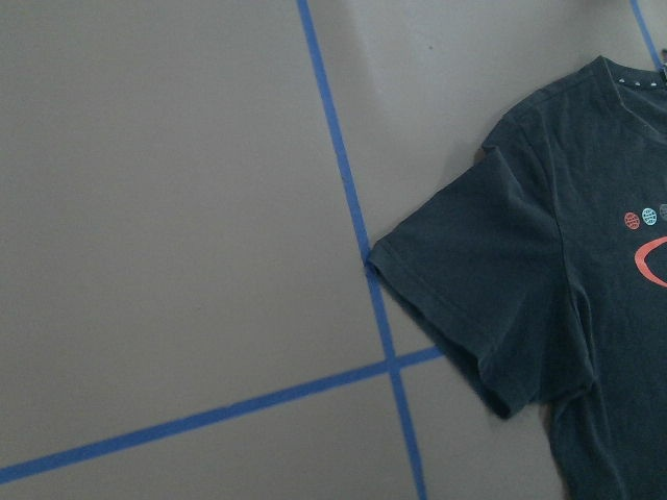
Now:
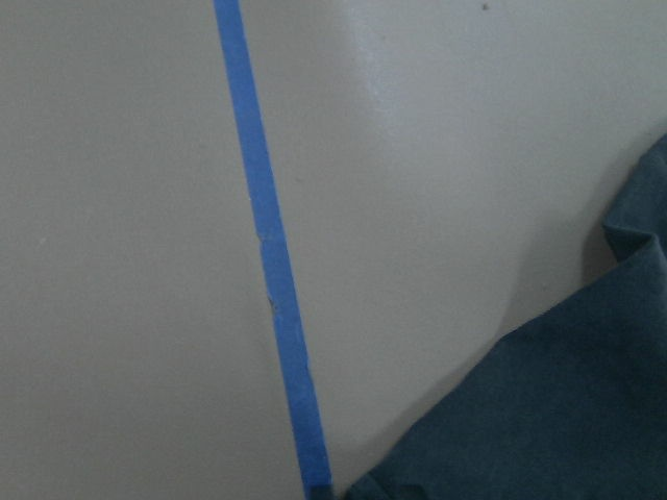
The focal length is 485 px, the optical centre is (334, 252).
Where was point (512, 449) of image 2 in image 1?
[438, 233]
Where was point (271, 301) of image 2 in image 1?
[340, 176]
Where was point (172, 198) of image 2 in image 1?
[298, 135]
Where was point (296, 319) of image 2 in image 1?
[350, 183]
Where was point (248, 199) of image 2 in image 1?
[328, 136]
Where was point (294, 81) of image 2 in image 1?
[343, 85]
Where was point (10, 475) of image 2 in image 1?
[254, 234]
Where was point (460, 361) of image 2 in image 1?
[417, 201]
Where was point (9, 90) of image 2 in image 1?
[232, 93]
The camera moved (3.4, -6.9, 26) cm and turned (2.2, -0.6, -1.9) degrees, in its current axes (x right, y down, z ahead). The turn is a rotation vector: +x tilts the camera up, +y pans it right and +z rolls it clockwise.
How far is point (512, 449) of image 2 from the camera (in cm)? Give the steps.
Match in image 1: (438, 233)
Lens distortion: small
Without the rotation = (438, 233) rotated by (-2.2, 0.6, 1.9) degrees = (444, 255)
Shift in y = 255 - 449 = -194 px
Pixels from centre = 255 - 252 = 3 px
Depth = (focal length · move down - pixels from centre · move ahead) / shift = (485 · (-6.9) - 3 · 26) / (-194) = (-3346.5 - 78) / (-194) = -3424.5 / (-194) = 17.7 cm
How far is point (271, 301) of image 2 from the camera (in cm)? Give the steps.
Match in image 1: (340, 176)
Lens distortion: small
Without the rotation = (340, 176) rotated by (-2.2, 0.6, 1.9) degrees = (347, 195)
Shift in y = 195 - 301 = -106 px
Pixels from centre = 195 - 252 = -57 px
Depth = (focal length · move down - pixels from centre · move ahead) / shift = (485 · (-6.9) - (-57) · 26) / (-106) = (-3346.5 - (-1482)) / (-106) = -1864.5 / (-106) = 17.6 cm
